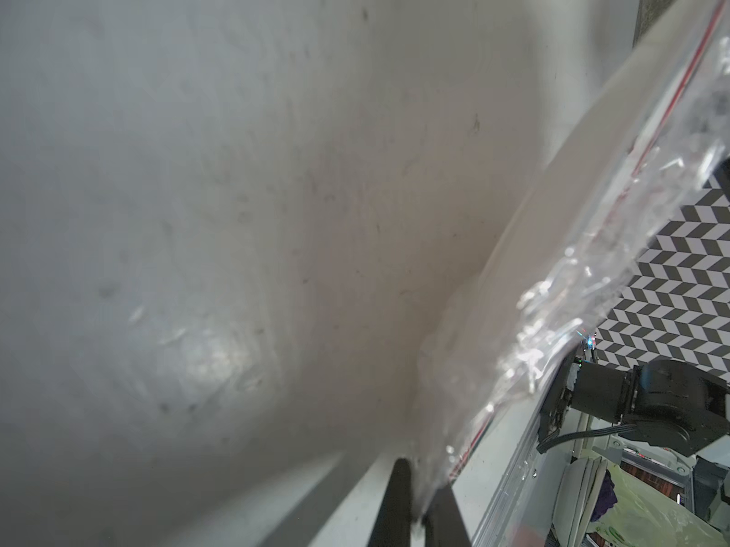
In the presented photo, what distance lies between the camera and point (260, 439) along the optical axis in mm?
65

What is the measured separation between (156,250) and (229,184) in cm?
1.3

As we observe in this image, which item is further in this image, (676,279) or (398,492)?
(676,279)

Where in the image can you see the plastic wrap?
(601, 265)

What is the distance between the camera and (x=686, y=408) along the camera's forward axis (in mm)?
261

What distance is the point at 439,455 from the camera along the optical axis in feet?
0.25

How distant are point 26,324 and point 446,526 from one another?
0.246 feet

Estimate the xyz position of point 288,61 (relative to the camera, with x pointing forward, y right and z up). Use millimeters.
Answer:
(50, -12, 31)

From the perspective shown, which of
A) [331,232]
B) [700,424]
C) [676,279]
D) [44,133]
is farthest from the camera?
[676,279]

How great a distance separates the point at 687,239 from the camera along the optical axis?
450mm

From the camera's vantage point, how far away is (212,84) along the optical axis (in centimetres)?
4.4

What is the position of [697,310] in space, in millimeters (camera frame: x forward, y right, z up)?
(478, 566, -58)

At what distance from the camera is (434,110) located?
74 mm

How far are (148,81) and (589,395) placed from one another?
421 mm

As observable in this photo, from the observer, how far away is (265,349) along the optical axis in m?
0.06

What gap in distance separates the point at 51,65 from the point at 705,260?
0.70 meters

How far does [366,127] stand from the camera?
0.06m

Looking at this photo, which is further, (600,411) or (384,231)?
(600,411)
